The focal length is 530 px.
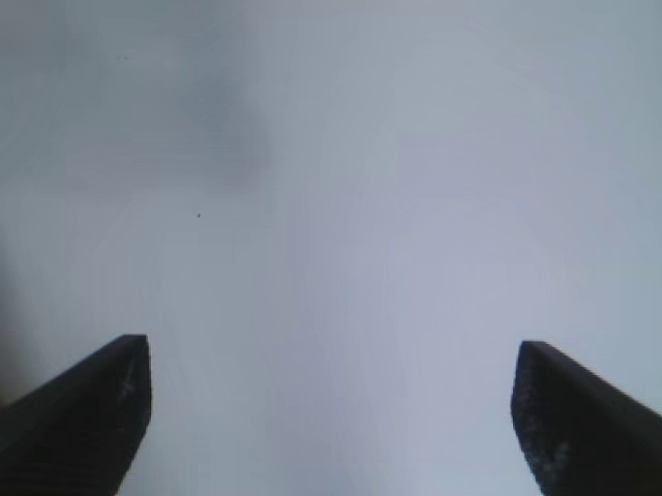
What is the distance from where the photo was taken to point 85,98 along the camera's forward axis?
0.291 metres

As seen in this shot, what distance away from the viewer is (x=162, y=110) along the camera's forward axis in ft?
0.966

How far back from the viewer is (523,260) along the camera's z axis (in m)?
0.323

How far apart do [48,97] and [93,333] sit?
0.133 metres

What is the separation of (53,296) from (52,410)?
244mm

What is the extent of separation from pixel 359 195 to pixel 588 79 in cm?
14.8

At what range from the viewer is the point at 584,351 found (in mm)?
331

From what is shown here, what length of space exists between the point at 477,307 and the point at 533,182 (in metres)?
0.082

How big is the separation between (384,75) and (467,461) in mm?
241

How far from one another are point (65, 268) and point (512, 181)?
26.2cm

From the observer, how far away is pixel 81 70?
0.952 feet

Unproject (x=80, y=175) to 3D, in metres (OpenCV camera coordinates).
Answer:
(-0.140, -0.033, 0.296)

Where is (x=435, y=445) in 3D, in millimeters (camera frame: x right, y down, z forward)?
(63, 130, 329)

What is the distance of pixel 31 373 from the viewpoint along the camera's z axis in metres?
0.304

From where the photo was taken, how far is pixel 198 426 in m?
0.316

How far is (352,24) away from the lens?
0.974 ft

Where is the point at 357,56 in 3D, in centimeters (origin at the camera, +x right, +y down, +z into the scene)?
(1.3, -10.1, 29.9)

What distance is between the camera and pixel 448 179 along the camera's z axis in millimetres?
314
